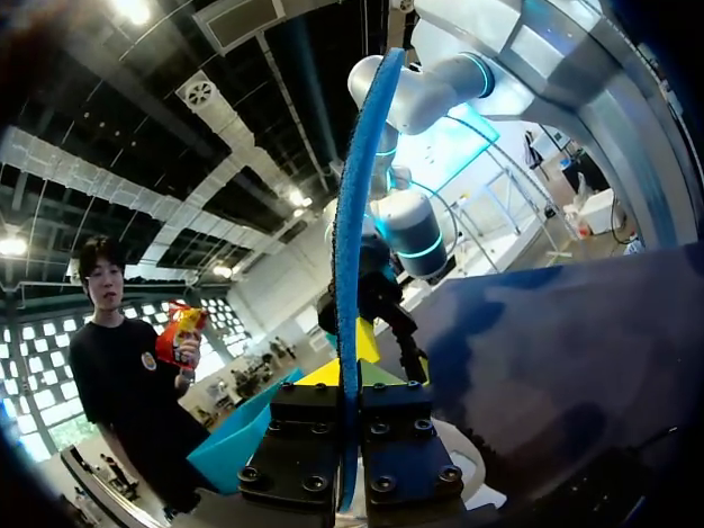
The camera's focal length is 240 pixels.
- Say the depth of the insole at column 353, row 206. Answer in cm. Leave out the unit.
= 6.7
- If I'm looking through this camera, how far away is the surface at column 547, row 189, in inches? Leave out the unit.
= 82.2
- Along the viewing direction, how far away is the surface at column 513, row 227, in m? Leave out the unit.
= 2.653
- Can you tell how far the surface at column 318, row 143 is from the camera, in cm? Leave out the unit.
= 639.2
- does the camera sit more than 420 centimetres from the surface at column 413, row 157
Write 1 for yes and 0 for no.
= 0
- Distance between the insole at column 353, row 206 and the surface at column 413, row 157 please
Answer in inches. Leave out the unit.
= 81.2
